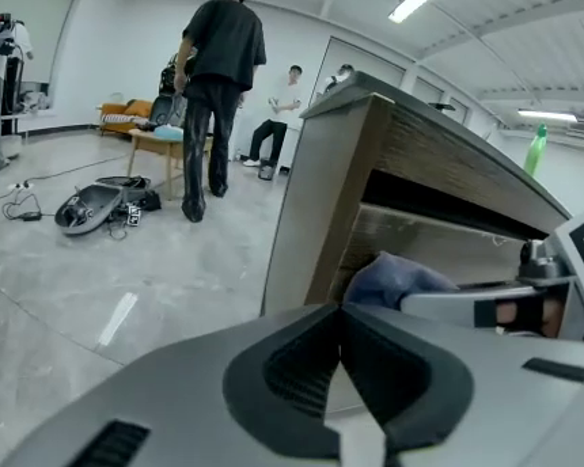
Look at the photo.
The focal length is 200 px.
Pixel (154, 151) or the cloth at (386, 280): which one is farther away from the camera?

Pixel (154, 151).

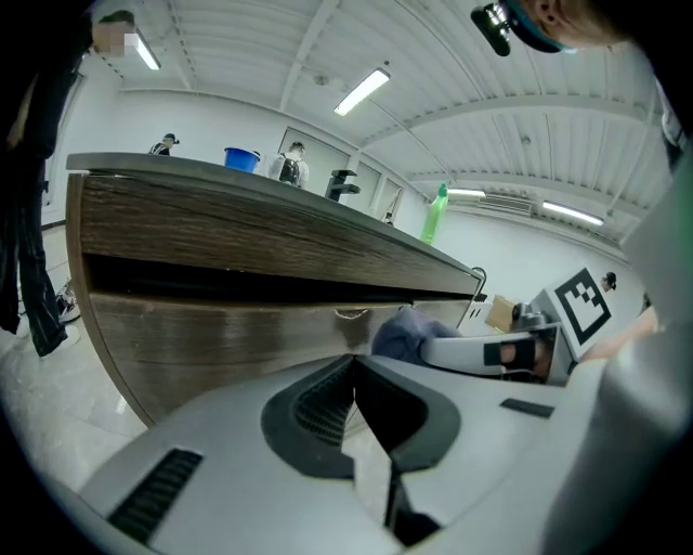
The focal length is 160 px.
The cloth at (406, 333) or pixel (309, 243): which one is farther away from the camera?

The cloth at (406, 333).

